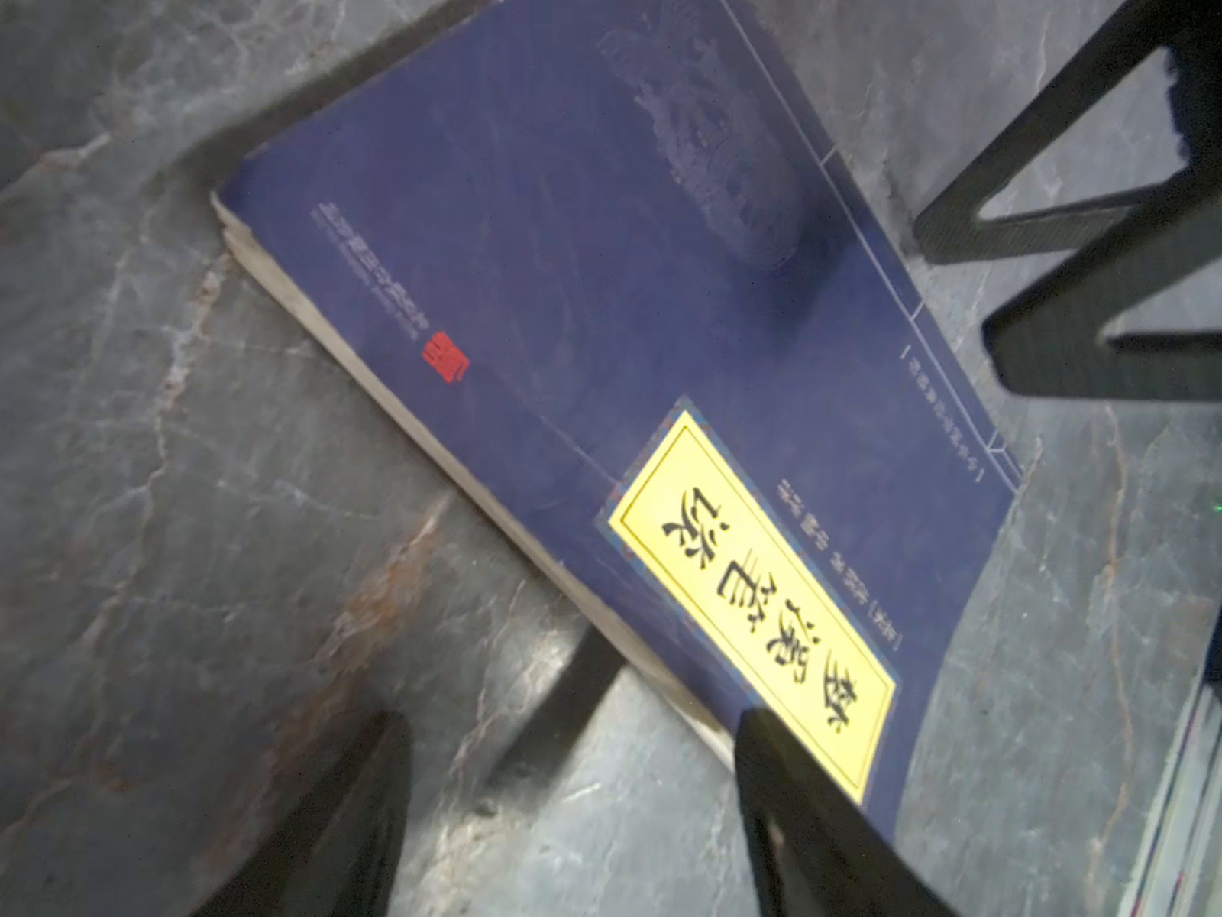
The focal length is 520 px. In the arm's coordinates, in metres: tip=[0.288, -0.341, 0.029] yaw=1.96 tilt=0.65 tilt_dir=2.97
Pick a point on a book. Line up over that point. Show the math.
Book: pixel (566, 231)
Spot straight below the gripper: (529, 713)
Error right in the image ≈ 0.002 m
Error up in the image ≈ 0.092 m
Image right, in the arm's axes = (cos(yaw), sin(yaw)) = (cos(1.96), sin(1.96)) = (-0.379, 0.925)
Image up, in the arm's axes = (-sin(yaw), cos(yaw)) = (-0.925, -0.379)
Move = error right × image right + error up × image up = 0.002 × (-0.379, 0.925) + 0.092 × (-0.925, -0.379) = (-0.086, -0.033) m
Target = tip + move = (0.288, -0.341) + (-0.086, -0.033) = (0.202, -0.374) m
Length of the move = √((-0.086)² + (-0.033)²) = 0.092 m
Lined up already (within 0.02 m)? 0.092 ≥ 0.02, so no
